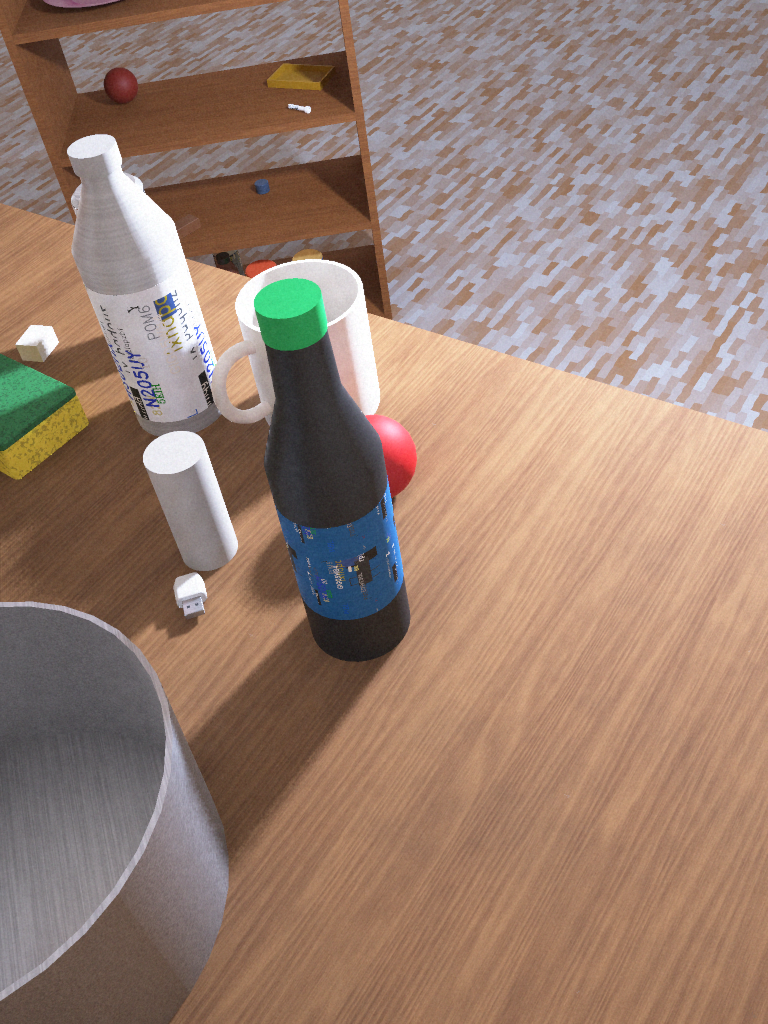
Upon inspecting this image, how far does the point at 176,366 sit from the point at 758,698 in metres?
0.429

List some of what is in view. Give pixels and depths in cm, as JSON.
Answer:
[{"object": "block", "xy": [37, 343], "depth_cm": 81.9}]

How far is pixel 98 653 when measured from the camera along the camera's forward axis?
1.648ft

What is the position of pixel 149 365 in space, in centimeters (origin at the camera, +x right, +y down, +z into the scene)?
(-16.1, -10.1, 69.4)

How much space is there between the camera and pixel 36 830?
53.1 cm

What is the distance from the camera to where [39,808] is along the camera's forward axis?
1.773 feet

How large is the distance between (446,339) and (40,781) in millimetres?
434

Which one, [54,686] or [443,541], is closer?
[54,686]

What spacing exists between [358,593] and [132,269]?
265 mm

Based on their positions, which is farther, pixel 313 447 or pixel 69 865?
pixel 69 865

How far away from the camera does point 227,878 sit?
1.649 feet

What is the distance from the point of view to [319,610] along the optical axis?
558 mm

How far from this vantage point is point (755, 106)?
2667 mm

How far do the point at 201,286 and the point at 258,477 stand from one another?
0.255m

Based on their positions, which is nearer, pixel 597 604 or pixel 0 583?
pixel 597 604

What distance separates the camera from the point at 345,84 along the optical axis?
1964 millimetres

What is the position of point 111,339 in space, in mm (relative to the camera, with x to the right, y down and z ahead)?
(-185, -117, 689)

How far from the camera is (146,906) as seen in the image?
0.408 meters
